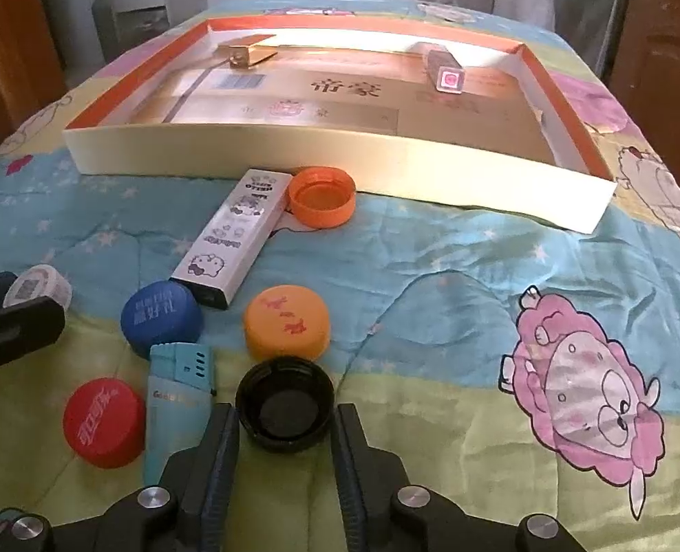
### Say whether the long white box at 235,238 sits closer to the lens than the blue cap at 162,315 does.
No

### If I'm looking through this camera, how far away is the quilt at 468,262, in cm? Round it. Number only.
18

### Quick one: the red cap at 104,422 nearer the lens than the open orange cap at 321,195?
Yes

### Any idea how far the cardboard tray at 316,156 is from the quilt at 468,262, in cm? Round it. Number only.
8

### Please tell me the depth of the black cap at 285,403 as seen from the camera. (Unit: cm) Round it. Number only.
13

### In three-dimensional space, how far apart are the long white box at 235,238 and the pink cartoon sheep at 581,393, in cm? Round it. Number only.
15

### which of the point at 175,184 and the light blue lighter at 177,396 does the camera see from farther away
point at 175,184

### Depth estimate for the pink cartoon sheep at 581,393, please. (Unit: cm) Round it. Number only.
14

